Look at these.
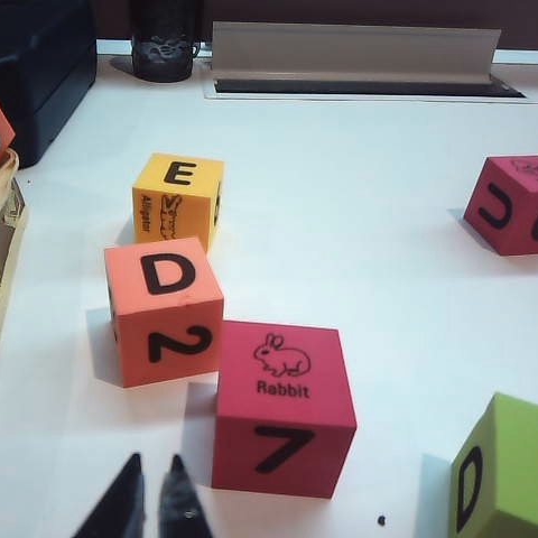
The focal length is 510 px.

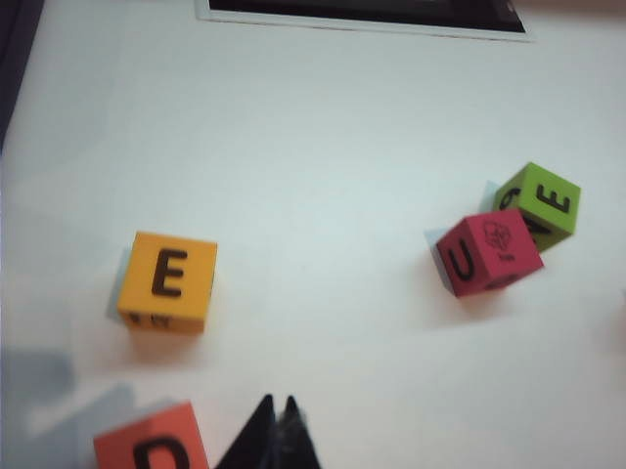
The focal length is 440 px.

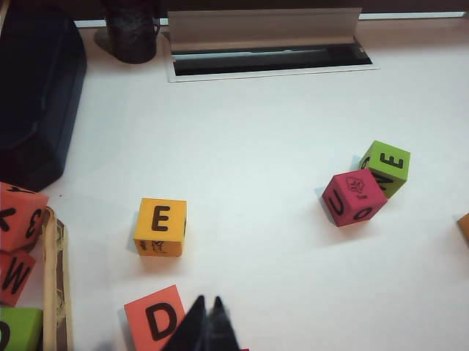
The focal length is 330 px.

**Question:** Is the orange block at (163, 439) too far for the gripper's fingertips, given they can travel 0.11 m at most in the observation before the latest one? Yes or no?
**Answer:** Yes.

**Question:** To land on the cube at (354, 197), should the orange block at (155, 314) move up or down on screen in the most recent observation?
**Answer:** Up.

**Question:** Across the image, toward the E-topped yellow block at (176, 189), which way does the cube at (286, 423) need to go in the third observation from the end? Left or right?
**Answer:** Left.

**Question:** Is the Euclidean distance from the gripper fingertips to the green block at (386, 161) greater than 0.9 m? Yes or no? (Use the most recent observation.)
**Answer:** No.

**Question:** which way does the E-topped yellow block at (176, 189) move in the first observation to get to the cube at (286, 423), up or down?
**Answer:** Down.

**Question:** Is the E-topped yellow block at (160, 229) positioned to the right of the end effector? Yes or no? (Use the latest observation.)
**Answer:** No.

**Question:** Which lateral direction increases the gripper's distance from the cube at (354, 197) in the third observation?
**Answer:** Left.

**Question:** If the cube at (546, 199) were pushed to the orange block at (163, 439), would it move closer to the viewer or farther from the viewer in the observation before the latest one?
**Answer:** Closer.

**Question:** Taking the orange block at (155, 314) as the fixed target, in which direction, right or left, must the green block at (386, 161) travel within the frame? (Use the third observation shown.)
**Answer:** Left.

